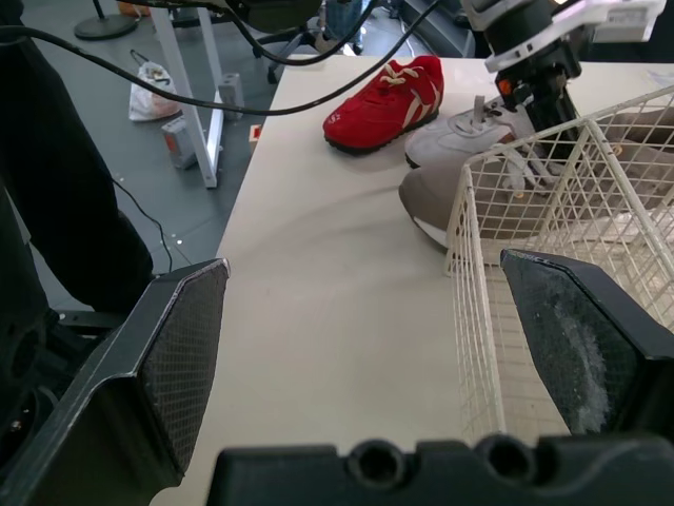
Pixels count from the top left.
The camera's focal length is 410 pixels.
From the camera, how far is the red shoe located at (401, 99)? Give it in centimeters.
44.0 centimeters
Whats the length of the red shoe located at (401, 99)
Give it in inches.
5.9 inches
